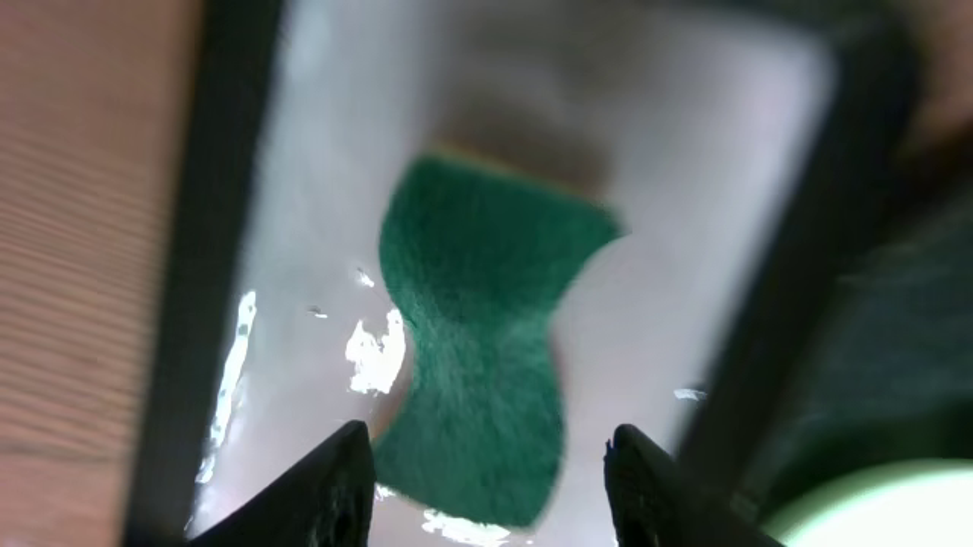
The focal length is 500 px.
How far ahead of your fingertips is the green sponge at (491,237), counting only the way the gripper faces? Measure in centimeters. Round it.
6 cm
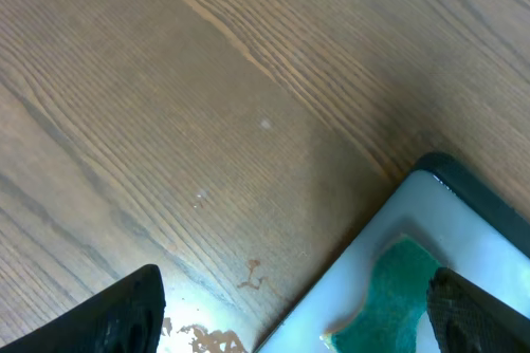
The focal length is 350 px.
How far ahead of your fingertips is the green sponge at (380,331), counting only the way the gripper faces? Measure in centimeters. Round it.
13 cm
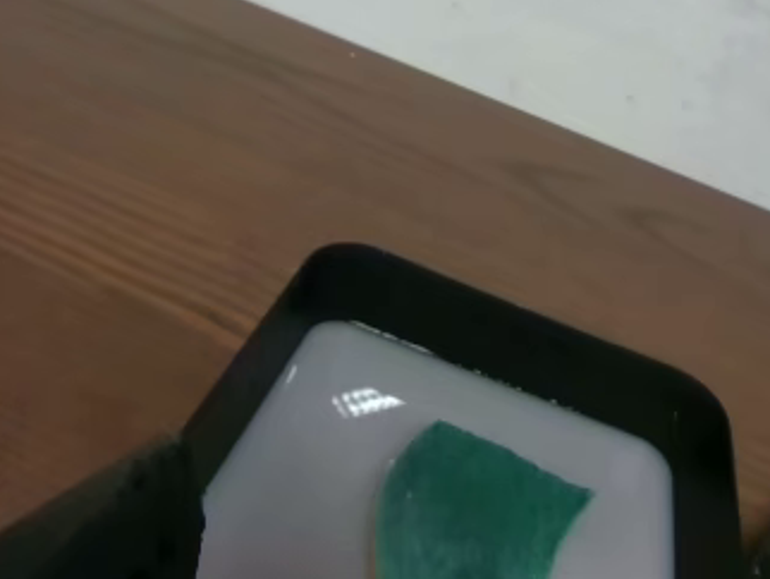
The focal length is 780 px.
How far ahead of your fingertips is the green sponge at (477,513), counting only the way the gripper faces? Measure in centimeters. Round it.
11 cm
